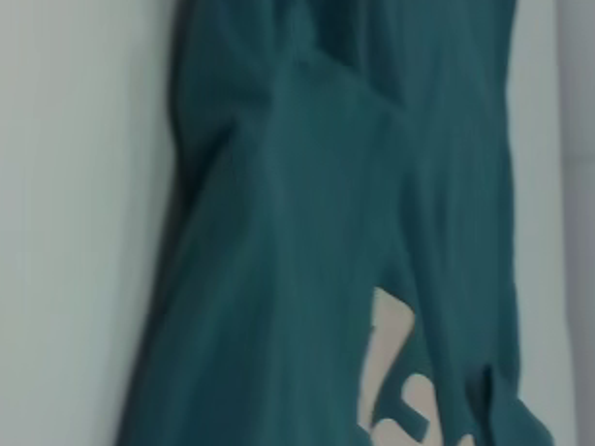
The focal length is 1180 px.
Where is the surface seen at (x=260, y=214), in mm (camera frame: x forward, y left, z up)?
(275, 9, 2)

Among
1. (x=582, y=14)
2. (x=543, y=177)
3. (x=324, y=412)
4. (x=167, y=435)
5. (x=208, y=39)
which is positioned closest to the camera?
(x=167, y=435)

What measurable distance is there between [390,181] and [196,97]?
113 mm

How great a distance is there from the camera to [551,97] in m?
1.095

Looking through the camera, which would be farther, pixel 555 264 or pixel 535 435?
pixel 555 264

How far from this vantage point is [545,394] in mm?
843

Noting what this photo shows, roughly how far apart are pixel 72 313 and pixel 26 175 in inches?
1.14

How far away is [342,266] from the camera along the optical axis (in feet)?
1.160

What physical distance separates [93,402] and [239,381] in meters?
0.038

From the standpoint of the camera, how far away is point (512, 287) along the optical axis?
694mm

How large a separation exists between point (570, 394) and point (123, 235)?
2.666 ft

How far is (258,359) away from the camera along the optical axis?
10.36 inches

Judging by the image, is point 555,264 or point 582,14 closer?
point 555,264

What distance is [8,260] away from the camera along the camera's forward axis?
209mm

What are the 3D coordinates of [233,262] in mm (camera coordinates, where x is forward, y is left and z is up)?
(267, 14, -9)

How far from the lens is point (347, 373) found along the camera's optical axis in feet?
1.198

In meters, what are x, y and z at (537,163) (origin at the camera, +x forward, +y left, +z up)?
(0.951, -0.188, 0.046)

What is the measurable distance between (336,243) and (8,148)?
14.9 cm

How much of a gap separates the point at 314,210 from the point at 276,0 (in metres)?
0.058

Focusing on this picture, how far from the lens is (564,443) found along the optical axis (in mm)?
926

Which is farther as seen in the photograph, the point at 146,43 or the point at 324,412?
the point at 324,412

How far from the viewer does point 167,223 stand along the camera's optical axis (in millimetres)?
277

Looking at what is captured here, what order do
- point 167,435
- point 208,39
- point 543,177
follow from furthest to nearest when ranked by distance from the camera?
point 543,177, point 208,39, point 167,435
